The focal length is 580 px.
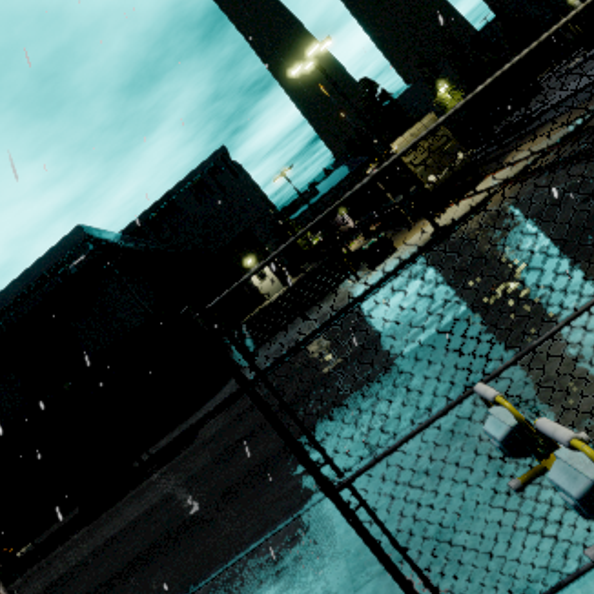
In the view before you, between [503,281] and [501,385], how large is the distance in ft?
18.7

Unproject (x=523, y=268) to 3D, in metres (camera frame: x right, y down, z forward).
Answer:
(4.46, -0.59, 13.15)

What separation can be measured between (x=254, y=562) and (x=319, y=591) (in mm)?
1955

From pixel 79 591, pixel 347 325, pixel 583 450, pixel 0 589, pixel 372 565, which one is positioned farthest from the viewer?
pixel 347 325

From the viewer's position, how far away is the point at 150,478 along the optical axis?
70.0 ft

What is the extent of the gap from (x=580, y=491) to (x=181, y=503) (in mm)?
13832

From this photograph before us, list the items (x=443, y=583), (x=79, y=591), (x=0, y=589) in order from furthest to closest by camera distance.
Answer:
1. (x=79, y=591)
2. (x=0, y=589)
3. (x=443, y=583)

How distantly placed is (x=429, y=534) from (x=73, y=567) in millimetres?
14412

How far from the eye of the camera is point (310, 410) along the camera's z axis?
14429 mm

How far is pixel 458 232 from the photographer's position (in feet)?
76.2

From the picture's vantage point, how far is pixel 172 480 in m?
18.3

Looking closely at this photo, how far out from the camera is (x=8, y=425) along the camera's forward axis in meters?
28.4

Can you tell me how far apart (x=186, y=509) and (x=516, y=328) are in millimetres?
8526

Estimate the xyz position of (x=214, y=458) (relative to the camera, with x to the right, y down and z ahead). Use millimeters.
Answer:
(-2563, 4714, 16979)

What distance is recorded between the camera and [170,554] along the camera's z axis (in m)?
11.7

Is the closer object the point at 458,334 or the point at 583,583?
the point at 583,583

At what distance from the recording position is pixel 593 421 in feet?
19.9

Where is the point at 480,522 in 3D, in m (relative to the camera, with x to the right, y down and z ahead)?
(1.56, 2.03, 5.74)

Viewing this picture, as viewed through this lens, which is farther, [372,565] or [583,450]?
[372,565]

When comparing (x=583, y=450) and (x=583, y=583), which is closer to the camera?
(x=583, y=450)

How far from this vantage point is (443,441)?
7662 millimetres

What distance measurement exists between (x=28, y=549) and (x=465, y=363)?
76.0 feet

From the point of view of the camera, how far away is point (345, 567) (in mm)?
6481
